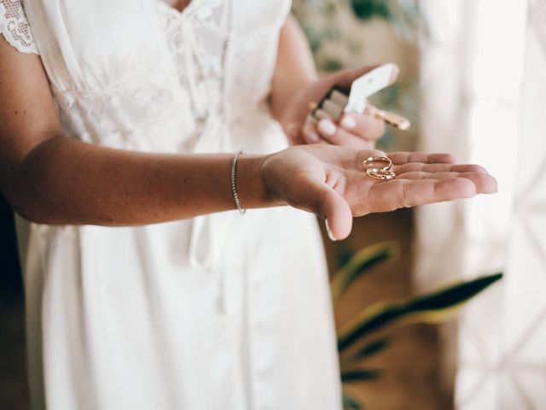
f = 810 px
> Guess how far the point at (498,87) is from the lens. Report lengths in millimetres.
About 1108 mm from the camera.
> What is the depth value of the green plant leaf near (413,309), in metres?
It's 0.991 m away.
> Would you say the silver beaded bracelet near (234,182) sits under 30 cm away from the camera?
No
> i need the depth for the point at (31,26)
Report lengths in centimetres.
The point at (31,26) sits about 61.6 cm away.
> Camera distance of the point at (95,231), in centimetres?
It's about 71.1 cm away.
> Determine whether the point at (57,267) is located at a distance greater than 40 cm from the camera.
Yes
